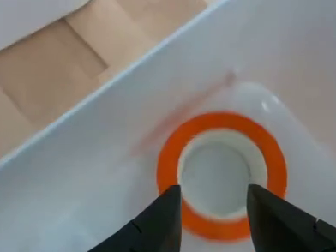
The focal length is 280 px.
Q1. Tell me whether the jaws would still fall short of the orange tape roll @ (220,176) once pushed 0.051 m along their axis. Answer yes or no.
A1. no

